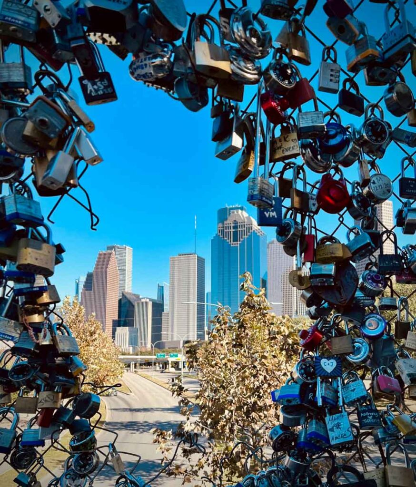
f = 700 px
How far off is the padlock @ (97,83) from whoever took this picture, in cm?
90.5 cm
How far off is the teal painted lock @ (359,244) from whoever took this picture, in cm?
110.6 cm
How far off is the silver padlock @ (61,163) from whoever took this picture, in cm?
84.7 cm
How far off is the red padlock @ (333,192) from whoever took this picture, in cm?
113.7 cm
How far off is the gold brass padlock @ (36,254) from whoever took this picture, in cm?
89.7 cm
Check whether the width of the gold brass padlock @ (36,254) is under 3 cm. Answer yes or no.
No
